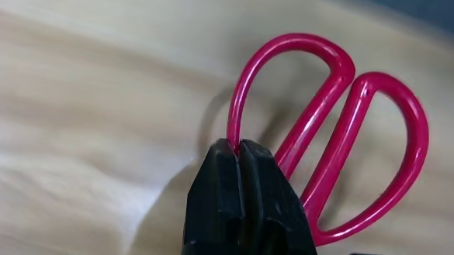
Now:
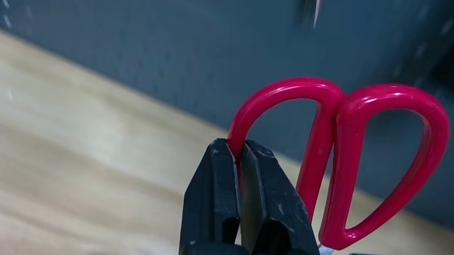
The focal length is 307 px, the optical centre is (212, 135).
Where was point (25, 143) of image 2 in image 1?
out of view
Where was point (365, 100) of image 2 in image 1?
moved
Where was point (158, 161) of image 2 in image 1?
[84, 17]
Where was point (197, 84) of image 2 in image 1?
out of view
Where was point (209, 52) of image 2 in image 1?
out of view
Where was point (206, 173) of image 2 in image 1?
on the gripper
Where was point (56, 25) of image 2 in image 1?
out of view
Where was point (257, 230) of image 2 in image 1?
on the gripper
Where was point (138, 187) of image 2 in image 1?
[47, 60]
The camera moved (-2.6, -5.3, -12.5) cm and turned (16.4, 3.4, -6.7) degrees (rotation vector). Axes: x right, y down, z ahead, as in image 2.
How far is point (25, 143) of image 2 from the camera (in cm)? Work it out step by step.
Match in image 1: out of view, so can't triangulate
Depth ≈ 28.3 cm
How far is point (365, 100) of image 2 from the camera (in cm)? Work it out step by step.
Match in image 1: it moved, so can't triangulate
Depth ≈ 9.7 cm
